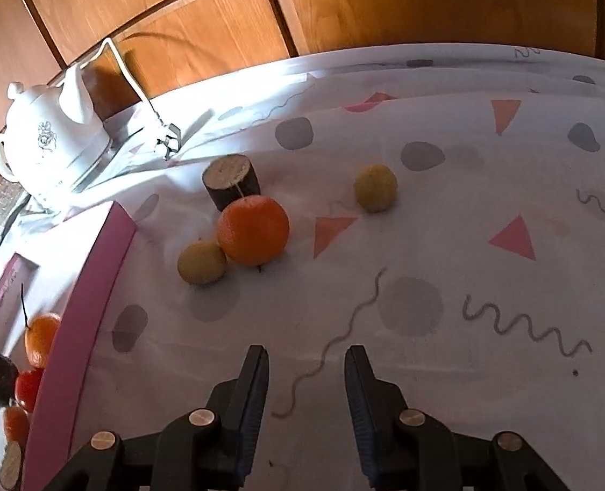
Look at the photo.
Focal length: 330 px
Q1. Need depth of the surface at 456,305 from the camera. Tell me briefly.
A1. 13.7 cm or so.

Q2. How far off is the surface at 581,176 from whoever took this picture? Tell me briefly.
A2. 16.0 cm from the camera.

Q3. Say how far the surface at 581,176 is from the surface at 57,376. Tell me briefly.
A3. About 34.6 cm apart.

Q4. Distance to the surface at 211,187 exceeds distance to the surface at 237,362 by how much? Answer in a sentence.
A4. My estimate is 6.2 cm.

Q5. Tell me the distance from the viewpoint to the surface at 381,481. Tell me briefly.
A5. 6.2 cm, roughly.

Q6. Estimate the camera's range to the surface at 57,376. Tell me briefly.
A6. Close to 13.7 cm.

